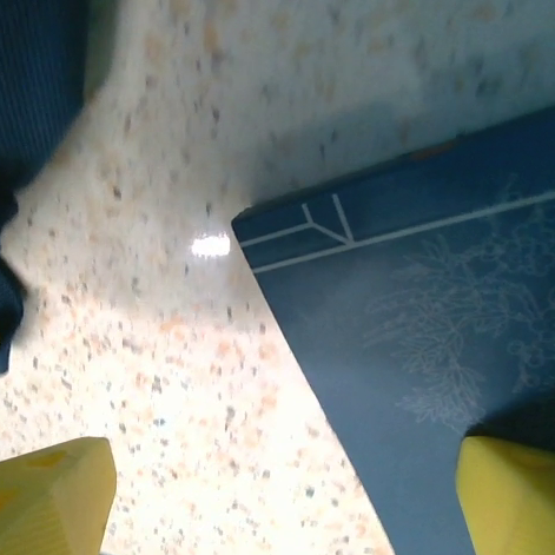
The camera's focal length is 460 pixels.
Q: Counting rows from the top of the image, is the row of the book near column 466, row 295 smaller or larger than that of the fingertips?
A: smaller
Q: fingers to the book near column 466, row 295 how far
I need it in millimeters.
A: 48
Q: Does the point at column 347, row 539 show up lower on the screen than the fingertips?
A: yes
